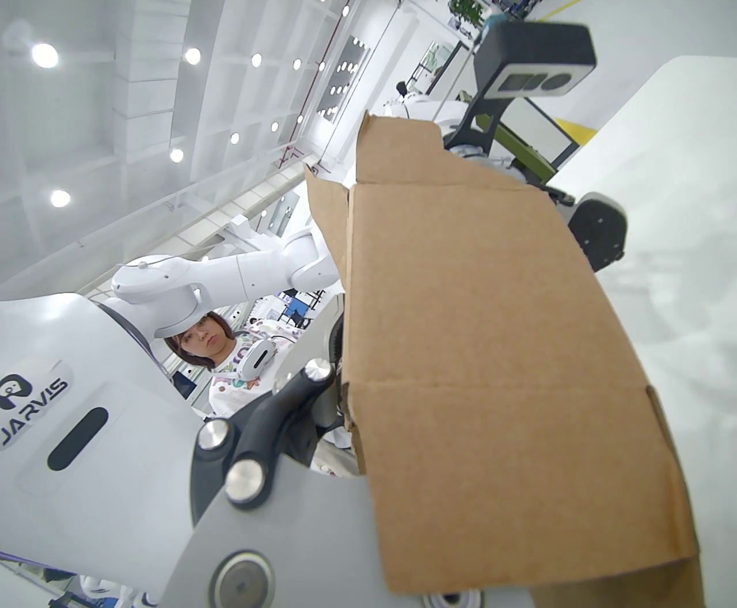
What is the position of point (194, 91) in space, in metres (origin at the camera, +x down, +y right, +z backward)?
(-2.986, -2.563, -3.946)

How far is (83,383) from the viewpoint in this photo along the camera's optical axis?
0.881ft

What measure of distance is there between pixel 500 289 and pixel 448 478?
5.3 cm

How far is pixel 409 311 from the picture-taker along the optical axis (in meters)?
0.07

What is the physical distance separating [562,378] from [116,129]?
5.18 metres

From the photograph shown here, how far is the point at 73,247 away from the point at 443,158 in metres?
5.20

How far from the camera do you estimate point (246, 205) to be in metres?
5.67

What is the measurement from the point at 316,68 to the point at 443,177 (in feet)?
24.18

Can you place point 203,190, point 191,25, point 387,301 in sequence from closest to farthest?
1. point 387,301
2. point 191,25
3. point 203,190

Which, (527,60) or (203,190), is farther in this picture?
(203,190)

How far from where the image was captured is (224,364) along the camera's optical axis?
92.2 centimetres

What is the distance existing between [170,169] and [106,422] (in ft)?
17.87

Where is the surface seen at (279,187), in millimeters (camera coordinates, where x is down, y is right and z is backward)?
(-2258, -1877, -6060)

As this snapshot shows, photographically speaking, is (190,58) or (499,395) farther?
(190,58)

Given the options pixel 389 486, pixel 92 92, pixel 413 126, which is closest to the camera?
pixel 389 486

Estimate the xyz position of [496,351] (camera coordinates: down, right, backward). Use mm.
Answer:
(16, 34, -68)

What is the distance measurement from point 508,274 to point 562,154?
4.220 ft

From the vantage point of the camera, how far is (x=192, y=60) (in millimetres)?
3682

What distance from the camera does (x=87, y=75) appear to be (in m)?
2.68

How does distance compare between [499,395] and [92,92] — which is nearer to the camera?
[499,395]

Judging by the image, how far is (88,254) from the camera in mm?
3680

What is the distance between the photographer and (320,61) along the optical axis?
5646mm

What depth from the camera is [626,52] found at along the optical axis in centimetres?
110.6
